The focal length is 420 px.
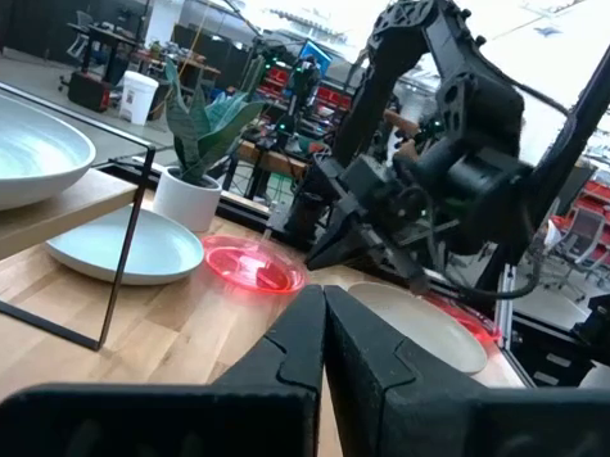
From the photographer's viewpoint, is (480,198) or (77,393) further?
(480,198)

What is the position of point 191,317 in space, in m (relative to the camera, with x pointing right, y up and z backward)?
(-0.116, -0.091, -0.422)

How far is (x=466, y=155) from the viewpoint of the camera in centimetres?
39.9

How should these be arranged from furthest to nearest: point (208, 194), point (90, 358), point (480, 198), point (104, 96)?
1. point (104, 96)
2. point (208, 194)
3. point (480, 198)
4. point (90, 358)

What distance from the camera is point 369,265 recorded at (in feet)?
2.358

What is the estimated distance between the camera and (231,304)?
47.5cm

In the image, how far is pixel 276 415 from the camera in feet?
0.111

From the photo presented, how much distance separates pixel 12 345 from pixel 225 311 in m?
0.204

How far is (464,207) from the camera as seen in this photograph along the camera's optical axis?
1.276ft

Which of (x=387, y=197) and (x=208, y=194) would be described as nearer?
(x=387, y=197)

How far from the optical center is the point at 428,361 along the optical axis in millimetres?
66

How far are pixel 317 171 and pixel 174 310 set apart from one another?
0.375m

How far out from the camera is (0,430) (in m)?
0.033

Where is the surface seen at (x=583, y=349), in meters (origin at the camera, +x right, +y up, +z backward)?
(0.497, -0.217, -0.753)

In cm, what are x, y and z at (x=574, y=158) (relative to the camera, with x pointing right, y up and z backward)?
(42.8, 11.1, -67.2)

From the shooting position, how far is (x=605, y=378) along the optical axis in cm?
75.4

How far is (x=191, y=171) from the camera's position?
2.085 ft

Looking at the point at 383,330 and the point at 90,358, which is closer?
the point at 383,330

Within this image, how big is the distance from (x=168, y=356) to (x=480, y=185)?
31.5 cm

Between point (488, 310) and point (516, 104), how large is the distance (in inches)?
17.47

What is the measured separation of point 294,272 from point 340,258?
0.140 meters

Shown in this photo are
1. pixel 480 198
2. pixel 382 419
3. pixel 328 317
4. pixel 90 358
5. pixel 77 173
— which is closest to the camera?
pixel 382 419

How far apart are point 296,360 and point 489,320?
0.750 m
